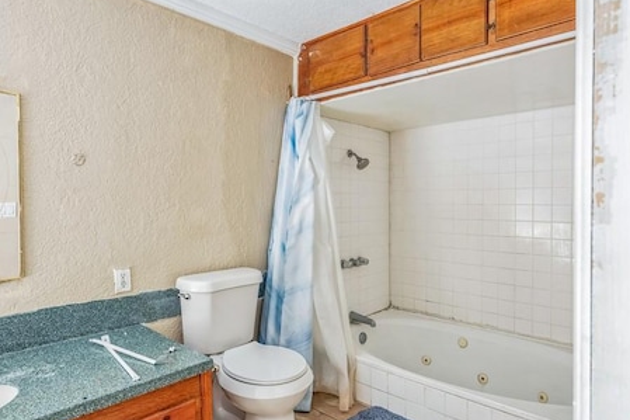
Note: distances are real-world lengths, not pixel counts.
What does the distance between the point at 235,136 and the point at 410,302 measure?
76.0 inches

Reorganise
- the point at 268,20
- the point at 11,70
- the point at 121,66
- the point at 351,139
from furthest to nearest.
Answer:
1. the point at 351,139
2. the point at 268,20
3. the point at 121,66
4. the point at 11,70

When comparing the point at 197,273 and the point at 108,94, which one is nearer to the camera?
the point at 108,94

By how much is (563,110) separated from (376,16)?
1.33m

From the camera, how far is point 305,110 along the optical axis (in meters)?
2.47

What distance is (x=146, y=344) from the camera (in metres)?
1.71

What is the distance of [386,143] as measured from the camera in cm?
333

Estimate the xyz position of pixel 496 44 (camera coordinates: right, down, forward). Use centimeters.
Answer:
(80, -73, 173)

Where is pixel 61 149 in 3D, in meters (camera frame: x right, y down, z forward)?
(-1.06, -0.25, 1.70)

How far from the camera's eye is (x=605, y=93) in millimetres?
323

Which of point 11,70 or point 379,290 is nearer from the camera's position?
point 11,70

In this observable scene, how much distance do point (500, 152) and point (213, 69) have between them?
6.39 ft

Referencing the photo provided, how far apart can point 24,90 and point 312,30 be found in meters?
1.47

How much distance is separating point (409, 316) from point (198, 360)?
6.46 ft

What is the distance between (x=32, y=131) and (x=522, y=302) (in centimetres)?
285

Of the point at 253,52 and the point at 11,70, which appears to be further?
the point at 253,52

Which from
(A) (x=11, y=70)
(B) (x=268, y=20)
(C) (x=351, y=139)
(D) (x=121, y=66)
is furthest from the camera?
(C) (x=351, y=139)

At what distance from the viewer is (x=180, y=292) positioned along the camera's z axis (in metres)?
2.06

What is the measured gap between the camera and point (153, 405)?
1.43 metres

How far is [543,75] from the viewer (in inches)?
75.8

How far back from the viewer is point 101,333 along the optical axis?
5.95 ft

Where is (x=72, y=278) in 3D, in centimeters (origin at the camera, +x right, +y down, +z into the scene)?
(-102, 29, 174)

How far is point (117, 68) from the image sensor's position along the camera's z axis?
1843 mm
